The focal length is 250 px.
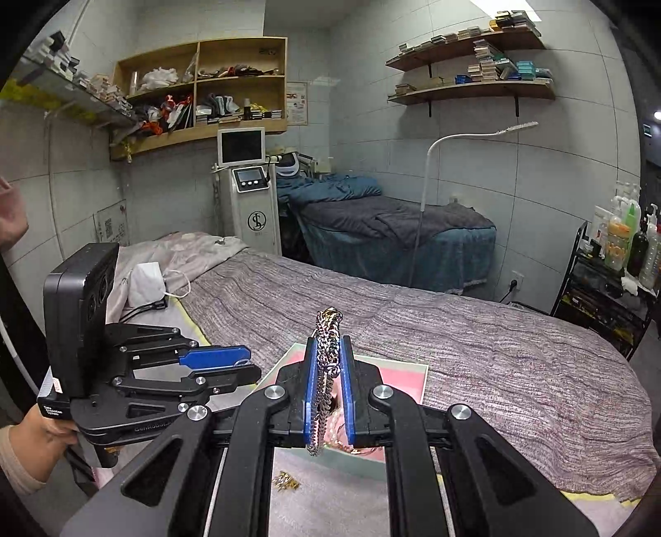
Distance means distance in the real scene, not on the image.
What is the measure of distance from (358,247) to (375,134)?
1399 millimetres

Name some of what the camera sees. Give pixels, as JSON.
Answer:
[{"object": "chunky silver link chain", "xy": [326, 356]}]

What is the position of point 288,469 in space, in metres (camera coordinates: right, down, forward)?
(-0.046, 0.212, 0.221)

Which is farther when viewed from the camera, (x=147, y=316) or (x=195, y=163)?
(x=195, y=163)

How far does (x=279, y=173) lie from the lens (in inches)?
88.02

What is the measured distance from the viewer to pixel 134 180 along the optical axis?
1.443 metres

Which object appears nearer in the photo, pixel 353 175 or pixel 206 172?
pixel 206 172

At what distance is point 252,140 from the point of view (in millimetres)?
1581

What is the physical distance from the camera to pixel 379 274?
115.1 cm

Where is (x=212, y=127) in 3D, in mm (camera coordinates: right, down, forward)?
(-859, -1097, 1458)

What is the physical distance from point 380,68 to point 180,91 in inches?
66.13

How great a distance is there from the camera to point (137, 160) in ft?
4.603

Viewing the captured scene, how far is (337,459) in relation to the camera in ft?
0.674

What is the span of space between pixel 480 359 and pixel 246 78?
6.928 ft

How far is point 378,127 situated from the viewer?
194.2 cm

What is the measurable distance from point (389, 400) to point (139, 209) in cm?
221.2

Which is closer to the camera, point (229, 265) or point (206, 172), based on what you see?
point (229, 265)

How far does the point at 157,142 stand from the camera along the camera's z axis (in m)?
1.318
